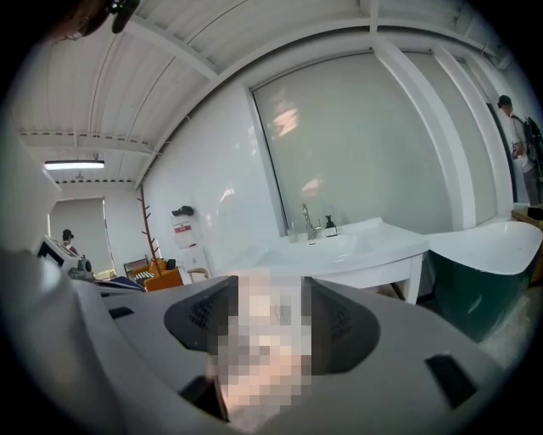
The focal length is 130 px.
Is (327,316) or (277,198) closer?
(327,316)

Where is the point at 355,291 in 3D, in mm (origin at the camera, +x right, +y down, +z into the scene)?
(58, 53, 71)

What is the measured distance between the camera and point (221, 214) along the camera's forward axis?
1287mm

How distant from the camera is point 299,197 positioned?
1101 millimetres

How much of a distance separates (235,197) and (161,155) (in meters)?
2.25

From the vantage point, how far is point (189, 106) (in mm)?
1279

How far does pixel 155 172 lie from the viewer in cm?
210.9

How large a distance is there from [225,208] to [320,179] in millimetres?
942

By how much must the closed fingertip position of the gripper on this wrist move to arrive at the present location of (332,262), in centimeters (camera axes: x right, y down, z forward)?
(22.9, 12.5, 32.6)

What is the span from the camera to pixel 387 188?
31.29 inches

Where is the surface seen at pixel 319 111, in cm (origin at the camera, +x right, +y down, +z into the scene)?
(43.5, -94.7, 95.0)

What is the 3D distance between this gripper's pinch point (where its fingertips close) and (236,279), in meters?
0.03

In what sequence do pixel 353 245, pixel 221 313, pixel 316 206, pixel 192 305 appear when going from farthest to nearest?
pixel 316 206 → pixel 353 245 → pixel 221 313 → pixel 192 305

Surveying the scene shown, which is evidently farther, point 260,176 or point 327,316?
point 260,176

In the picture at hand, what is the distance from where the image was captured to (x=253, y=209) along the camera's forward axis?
111.8 cm

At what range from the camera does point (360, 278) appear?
40.0 cm

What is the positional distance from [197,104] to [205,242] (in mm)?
2035

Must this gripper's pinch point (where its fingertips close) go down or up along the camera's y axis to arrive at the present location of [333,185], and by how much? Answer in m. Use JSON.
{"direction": "up", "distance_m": 0.292}

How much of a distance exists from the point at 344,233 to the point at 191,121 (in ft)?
7.84

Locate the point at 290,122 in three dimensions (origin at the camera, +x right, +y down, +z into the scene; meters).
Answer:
(0.178, -0.884, 1.070)

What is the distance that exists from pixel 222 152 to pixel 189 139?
82.3cm

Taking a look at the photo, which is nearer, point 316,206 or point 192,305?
point 192,305

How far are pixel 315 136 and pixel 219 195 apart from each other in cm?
109.4

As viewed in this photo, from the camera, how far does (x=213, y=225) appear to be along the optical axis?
1358 mm

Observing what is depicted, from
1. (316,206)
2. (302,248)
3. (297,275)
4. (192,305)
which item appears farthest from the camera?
(316,206)

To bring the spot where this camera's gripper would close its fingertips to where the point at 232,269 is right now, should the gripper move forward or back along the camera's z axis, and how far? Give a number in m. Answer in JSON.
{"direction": "forward", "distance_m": 0.509}

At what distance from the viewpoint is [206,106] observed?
4.362 ft
